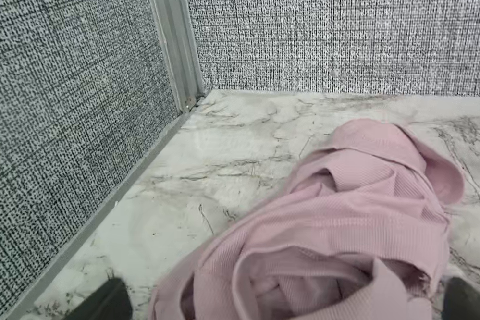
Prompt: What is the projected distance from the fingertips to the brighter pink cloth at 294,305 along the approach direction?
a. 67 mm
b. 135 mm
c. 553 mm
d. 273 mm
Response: a

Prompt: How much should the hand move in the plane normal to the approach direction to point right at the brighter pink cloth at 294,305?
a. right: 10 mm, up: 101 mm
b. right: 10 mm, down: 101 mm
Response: b

